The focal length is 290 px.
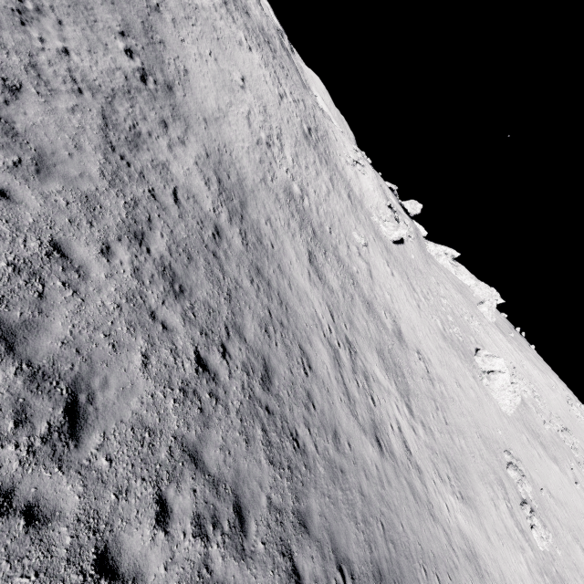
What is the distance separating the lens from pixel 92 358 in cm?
572

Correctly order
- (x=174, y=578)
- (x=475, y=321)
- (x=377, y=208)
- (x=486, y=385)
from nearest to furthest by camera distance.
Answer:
(x=174, y=578) → (x=486, y=385) → (x=377, y=208) → (x=475, y=321)

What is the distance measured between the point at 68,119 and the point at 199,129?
7.34 m

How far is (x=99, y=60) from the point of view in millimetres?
10539

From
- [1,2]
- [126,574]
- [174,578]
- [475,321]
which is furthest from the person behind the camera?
[475,321]

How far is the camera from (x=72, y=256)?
6.40 m

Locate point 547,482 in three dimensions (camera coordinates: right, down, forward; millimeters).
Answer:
(24462, 18183, 27906)

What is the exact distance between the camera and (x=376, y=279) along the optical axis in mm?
27578

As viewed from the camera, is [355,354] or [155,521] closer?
[155,521]

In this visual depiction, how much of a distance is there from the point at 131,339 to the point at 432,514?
663 inches

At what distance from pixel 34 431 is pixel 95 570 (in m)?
2.24

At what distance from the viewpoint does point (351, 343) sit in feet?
58.7

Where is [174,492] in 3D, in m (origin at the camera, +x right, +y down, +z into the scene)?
(-2.29, 3.92, 5.71)

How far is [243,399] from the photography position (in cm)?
845

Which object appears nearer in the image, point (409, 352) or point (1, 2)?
point (1, 2)

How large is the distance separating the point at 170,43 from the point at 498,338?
2078 inches

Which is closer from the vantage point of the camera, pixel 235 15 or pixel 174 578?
pixel 174 578

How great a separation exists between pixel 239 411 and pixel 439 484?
51.0 ft

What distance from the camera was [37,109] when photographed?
7516 millimetres

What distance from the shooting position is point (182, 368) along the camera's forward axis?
23.9 feet

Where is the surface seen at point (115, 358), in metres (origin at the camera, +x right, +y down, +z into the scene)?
(-3.68, 1.38, 6.08)

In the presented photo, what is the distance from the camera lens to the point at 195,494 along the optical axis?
6023mm

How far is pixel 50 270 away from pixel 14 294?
0.85 metres
